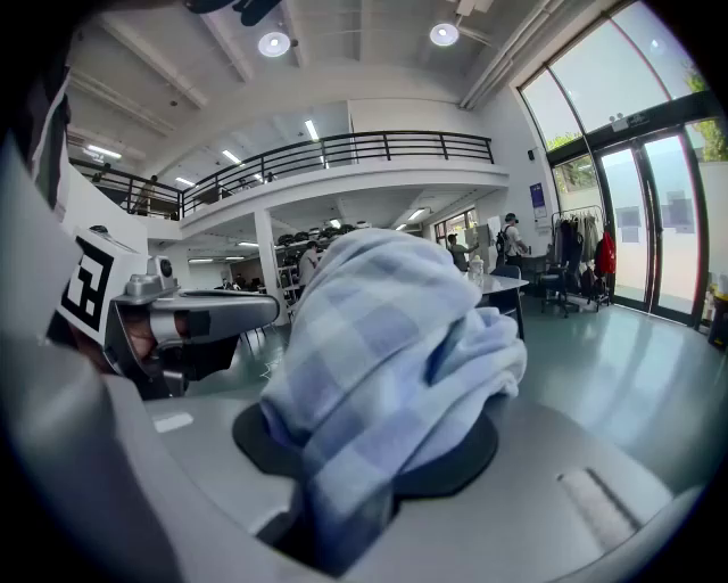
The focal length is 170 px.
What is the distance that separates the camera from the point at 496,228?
3.099 m

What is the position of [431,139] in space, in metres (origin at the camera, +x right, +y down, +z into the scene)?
(1.376, -3.115, 2.825)

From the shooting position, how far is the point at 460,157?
292.3 centimetres

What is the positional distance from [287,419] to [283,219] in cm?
540.7

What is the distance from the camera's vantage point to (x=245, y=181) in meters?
2.914

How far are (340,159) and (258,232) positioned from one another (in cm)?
210.5

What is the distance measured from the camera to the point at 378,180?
277.9 cm

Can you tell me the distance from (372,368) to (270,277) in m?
3.538

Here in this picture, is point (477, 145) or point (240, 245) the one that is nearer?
point (477, 145)

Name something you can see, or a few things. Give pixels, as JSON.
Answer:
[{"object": "cloth", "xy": [381, 341]}]

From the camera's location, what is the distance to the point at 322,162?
9.454 ft

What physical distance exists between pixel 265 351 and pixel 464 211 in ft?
20.460

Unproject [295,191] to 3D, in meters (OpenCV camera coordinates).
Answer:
(-1.296, -1.740, 2.766)

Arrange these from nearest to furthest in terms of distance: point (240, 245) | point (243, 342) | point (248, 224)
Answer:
point (243, 342) < point (248, 224) < point (240, 245)

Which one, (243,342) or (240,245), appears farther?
(240,245)

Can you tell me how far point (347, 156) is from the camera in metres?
2.877

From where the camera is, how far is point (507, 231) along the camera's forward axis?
249.0cm

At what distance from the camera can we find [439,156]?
2908 mm
